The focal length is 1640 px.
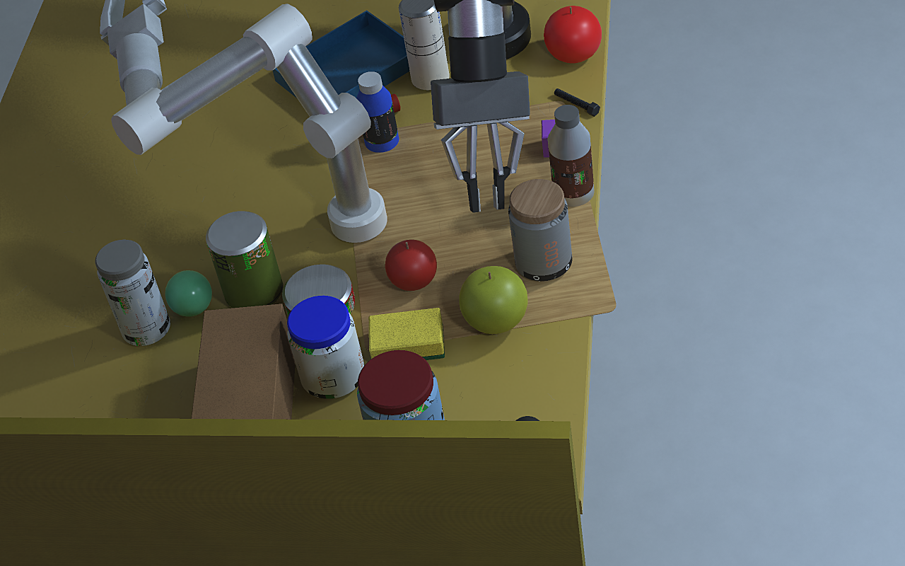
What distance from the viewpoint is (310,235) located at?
2092 millimetres

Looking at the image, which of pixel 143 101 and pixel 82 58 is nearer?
pixel 143 101

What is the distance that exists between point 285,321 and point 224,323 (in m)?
0.073

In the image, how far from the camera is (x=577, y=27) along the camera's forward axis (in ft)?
7.238

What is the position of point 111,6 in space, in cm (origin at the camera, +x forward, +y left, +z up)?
(208.5, 43.3, 35.1)

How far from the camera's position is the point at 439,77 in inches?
88.16

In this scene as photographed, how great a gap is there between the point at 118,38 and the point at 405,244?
1.441 feet

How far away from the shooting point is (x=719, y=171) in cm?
300.7

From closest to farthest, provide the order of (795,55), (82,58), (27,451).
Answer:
(27,451) < (82,58) < (795,55)

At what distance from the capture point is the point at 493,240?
2048mm

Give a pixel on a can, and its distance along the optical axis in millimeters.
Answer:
(423,42), 2189 millimeters

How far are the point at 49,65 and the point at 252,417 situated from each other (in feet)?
2.785

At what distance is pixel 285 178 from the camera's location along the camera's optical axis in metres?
2.170

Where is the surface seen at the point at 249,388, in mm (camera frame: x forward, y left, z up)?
(1816, 224, -117)

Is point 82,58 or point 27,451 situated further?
point 82,58

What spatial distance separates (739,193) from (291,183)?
3.556 feet

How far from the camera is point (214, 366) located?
184.4 cm

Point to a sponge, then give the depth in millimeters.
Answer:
(408, 333), 1919 millimeters

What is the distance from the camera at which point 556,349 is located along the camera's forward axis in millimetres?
1917
